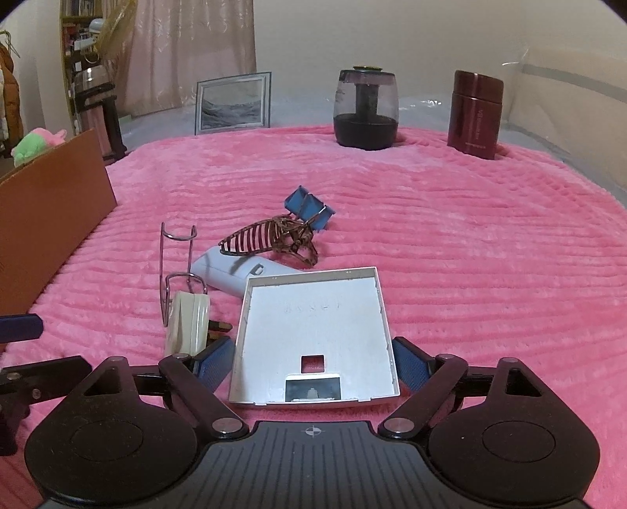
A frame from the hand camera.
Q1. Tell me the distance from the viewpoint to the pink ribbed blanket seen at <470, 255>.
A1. I'd say 24.1 centimetres.

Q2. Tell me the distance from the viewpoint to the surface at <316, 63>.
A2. I'd say 102.6 centimetres.

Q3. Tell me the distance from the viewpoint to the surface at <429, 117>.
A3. I'd say 87.6 centimetres.

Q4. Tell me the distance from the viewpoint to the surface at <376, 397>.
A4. I'd say 11.1 centimetres.

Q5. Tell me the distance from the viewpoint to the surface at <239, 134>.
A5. I'd say 57.6 centimetres.

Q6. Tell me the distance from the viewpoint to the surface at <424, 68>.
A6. I'd say 99.3 centimetres.

